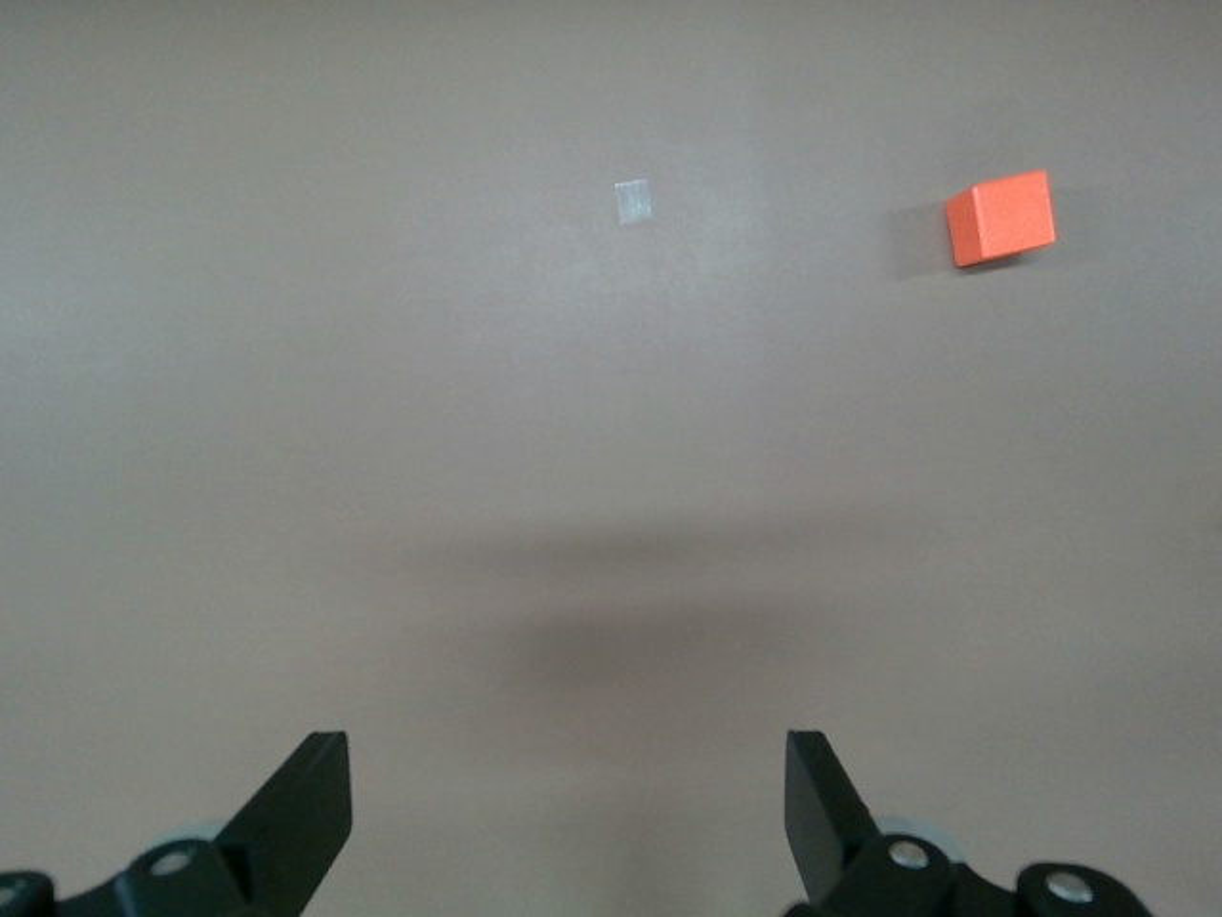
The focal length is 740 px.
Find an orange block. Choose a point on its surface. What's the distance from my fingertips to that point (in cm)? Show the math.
Where the fingertips would meet: at (570, 746), depth ≈ 16.4 cm
Orange block: at (999, 218), depth ≈ 49.6 cm
Forward = object depth − fingertip depth = 49.6 − 16.4 = 33.2 cm
Right of the fingertips ≈ 26.9 cm
Down from the fingertips ≈ -23.0 cm
Total distance = √(forward² + right² + down²) = √(33.2² + 26.9² + (-23.0)²) = 48.5 cm
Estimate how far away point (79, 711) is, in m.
0.617
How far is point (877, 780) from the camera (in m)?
0.595
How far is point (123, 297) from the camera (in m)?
0.571
